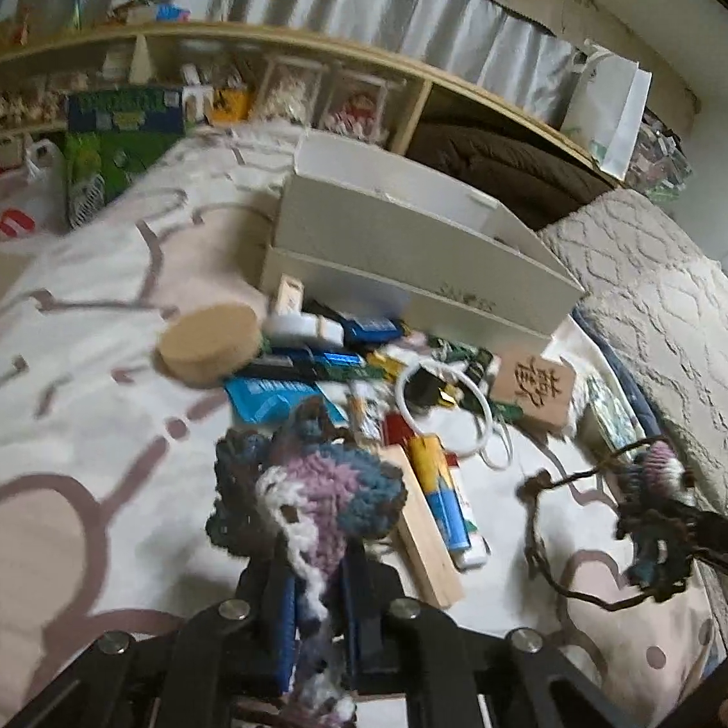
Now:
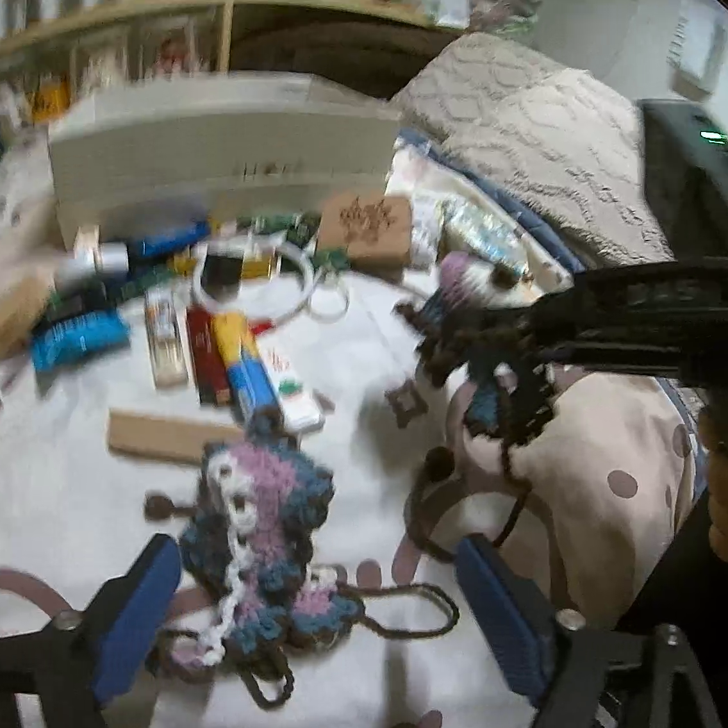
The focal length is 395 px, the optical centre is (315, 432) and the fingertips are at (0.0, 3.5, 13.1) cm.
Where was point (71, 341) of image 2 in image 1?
[283, 407]
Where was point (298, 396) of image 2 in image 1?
[474, 537]
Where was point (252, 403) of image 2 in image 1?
[448, 537]
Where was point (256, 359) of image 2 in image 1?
[451, 493]
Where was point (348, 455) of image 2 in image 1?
[501, 598]
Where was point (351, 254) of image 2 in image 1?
[522, 412]
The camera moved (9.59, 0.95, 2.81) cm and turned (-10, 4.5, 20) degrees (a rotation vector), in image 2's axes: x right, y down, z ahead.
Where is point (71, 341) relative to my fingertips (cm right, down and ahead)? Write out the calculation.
Same point in image 1: (283, 407)
Lens distortion: too large to triangulate
Depth by eye ≈ 19.5 cm
Right of the camera ≈ -14.3 cm
Down from the camera ≈ -5.3 cm
Offset = (right, down, depth) − fingertips = (-14.3, -5.3, 19.5) − (0.0, 3.5, 13.1) = (-14.3, -8.8, 6.4) cm
Would closing now pinch that exact spot? no
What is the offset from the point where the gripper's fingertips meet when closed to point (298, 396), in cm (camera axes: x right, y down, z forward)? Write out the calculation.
Same point in image 1: (474, 537)
Lens distortion: too large to triangulate
Depth by eye ≈ 20.5 cm
Right of the camera = (x − centre x) × depth ÷ focal length = (298 − 315) × 20.5 ÷ 395 = -0.9 cm
Down from the camera = (y − centre y) × depth ÷ focal length = (396 − 432) × 20.5 ÷ 395 = -1.9 cm
Offset = (right, down, depth) − fingertips = (-0.9, -1.9, 20.5) − (0.0, 3.5, 13.1) = (-0.9, -5.4, 7.4) cm
Would closing now pinch that exact spot? no
